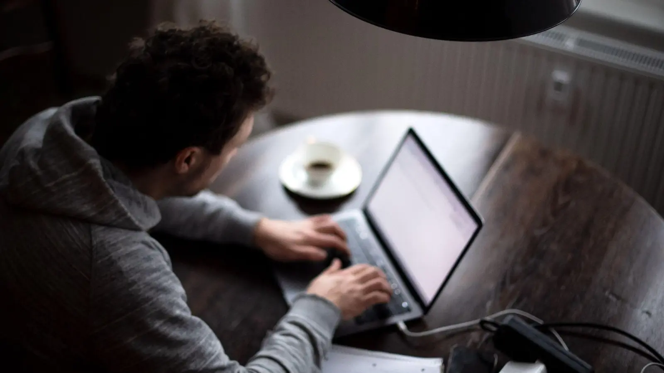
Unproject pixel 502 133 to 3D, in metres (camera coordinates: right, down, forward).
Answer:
(0.38, -0.12, 1.65)

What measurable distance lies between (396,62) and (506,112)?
364 mm

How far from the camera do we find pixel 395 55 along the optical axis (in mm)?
2246

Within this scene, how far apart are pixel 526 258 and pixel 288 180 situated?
49 centimetres

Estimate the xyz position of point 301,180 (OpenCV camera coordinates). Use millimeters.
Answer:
(-63, -12, 1515)

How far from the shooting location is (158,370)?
1037 mm

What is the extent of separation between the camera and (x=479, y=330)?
47.9 inches

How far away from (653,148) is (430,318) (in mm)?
1098

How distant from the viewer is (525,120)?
2180 millimetres

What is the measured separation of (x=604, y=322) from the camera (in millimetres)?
1213

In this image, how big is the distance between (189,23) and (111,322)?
1596 mm

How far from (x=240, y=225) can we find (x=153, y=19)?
4.72ft

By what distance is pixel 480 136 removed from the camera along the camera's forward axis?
5.37 ft

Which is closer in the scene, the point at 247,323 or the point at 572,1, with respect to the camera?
the point at 572,1

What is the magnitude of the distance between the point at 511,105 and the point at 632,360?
1.14m

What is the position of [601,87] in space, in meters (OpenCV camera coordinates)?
(0.73, -0.27, 2.00)

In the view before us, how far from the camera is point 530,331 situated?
3.79ft

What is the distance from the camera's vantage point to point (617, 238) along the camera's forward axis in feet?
4.49

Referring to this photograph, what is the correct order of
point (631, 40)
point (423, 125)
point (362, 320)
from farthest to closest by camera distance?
1. point (631, 40)
2. point (423, 125)
3. point (362, 320)

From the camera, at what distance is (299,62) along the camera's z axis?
7.96ft

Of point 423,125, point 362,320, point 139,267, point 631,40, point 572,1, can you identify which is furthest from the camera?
point 631,40

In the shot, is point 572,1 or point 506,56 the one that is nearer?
point 572,1

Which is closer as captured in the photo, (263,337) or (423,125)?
(263,337)
